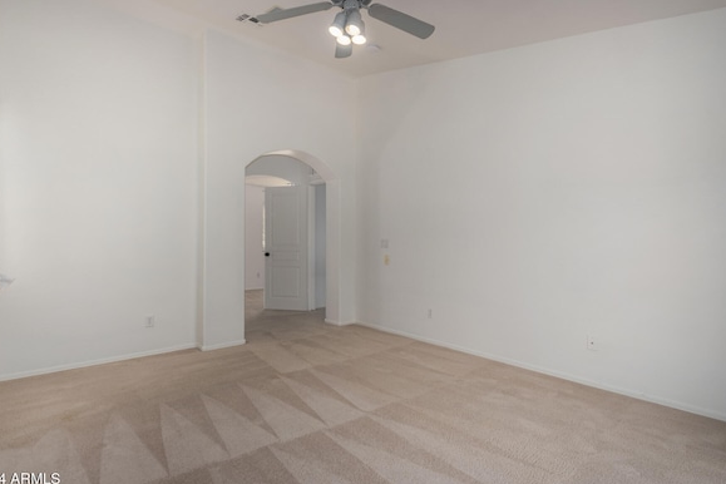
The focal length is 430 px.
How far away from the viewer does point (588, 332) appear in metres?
3.80

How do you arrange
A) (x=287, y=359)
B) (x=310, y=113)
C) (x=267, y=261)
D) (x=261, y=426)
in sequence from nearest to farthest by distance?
(x=261, y=426) → (x=287, y=359) → (x=310, y=113) → (x=267, y=261)

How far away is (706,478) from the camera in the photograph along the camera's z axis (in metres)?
2.37

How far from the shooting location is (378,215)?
5.76 metres

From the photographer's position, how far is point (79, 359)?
4.10 metres

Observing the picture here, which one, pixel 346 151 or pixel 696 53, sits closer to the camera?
pixel 696 53

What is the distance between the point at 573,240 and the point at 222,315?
3.71 meters

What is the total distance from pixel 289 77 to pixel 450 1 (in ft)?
7.83

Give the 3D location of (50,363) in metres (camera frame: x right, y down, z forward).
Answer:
(-2.83, 1.10, 3.96)

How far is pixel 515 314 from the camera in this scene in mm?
4311

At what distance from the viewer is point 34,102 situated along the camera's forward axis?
12.5 feet

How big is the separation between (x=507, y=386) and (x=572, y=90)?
2750 mm

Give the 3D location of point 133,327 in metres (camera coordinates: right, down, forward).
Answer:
(-2.33, 0.87, 4.41)

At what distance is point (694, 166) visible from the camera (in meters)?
3.23

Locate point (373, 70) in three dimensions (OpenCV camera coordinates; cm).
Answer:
(13, -224, 556)

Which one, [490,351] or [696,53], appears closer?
[696,53]

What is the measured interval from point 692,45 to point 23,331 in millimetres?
6027

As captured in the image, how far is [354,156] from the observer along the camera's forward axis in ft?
19.8

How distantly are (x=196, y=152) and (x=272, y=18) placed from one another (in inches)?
82.1

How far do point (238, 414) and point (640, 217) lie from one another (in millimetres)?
3522

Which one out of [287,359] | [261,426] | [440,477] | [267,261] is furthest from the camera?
[267,261]

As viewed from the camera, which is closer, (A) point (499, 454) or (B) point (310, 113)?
(A) point (499, 454)

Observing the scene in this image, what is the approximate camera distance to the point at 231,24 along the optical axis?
444 cm
